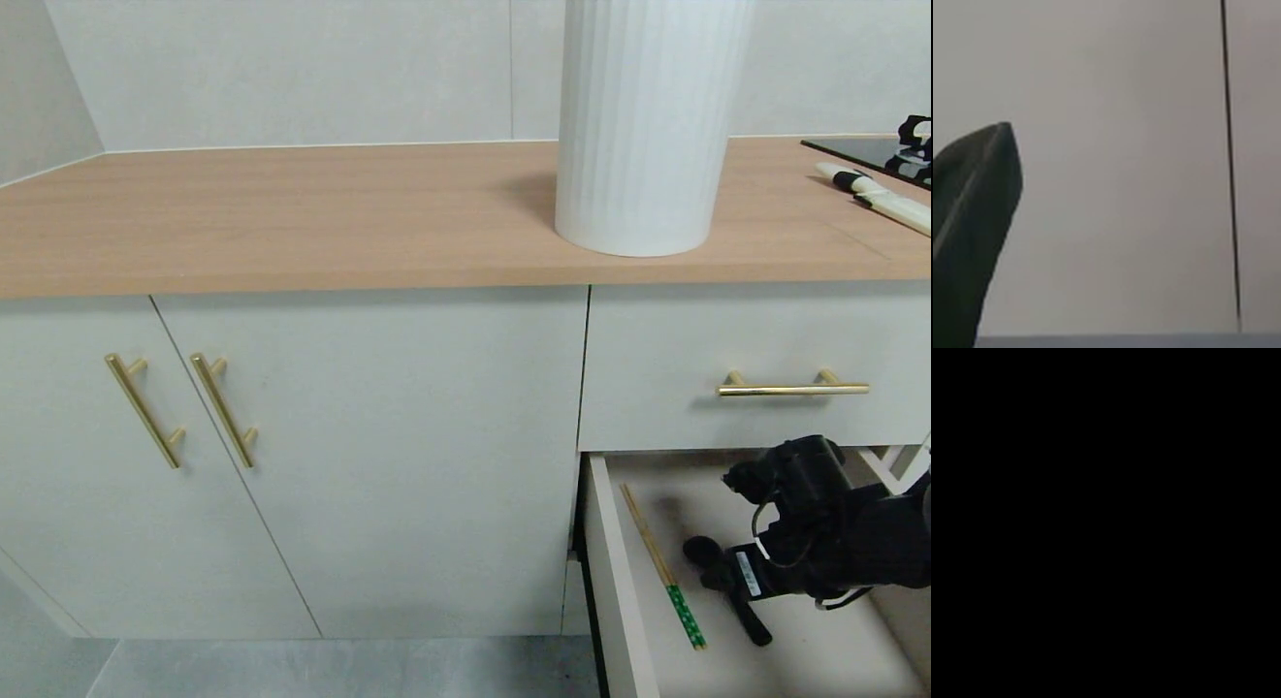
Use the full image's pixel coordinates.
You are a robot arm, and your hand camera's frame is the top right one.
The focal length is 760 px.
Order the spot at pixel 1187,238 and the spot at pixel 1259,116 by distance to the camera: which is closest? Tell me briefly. The closer one is the spot at pixel 1259,116.
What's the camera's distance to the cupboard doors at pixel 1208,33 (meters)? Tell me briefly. 0.519 m, roughly.
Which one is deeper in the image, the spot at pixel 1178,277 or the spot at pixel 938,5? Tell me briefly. The more distant is the spot at pixel 1178,277.
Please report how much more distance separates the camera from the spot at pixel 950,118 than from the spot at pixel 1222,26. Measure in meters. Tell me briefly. About 0.088 m further away.
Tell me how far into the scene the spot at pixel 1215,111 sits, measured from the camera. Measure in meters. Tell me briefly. It's 0.566 m away.
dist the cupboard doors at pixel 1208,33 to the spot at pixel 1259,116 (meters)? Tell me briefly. Around 0.083 m, point to point.
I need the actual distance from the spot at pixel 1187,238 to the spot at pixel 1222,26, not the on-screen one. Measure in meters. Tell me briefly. approx 0.225 m
